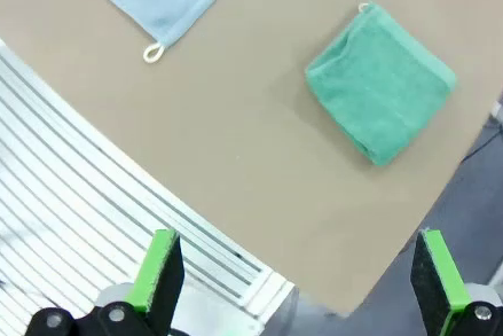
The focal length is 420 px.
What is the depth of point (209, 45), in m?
0.569
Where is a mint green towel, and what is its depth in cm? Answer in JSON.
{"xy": [376, 80], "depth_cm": 57.3}
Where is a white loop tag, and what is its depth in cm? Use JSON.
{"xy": [152, 53], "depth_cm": 55.7}
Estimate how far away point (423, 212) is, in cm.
59.6
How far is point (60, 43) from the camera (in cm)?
53.6
